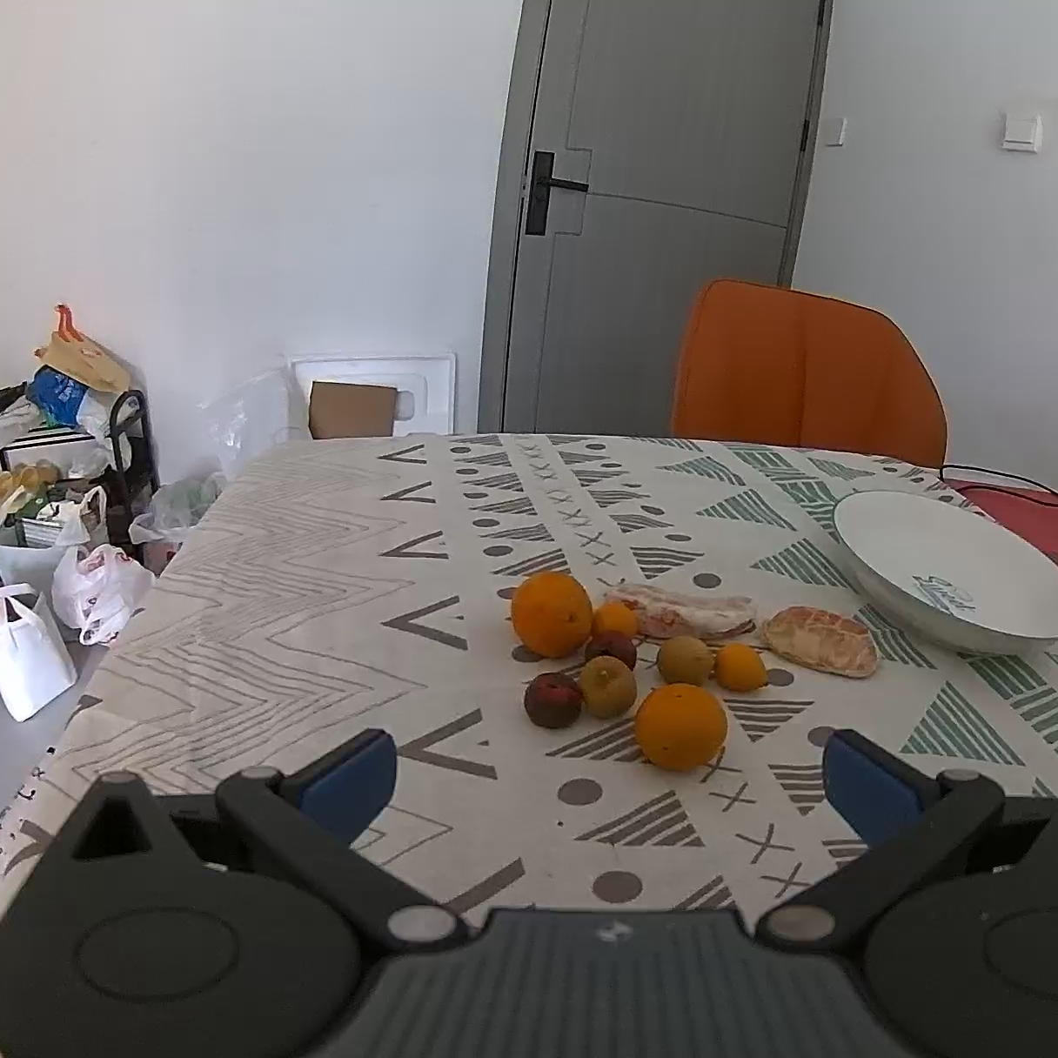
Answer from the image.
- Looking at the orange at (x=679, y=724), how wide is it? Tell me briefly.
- The orange at (x=679, y=724): about 3.9 cm.
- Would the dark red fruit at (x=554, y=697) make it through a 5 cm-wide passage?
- yes
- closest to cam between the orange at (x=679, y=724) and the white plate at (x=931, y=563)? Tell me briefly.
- The orange is nearer.
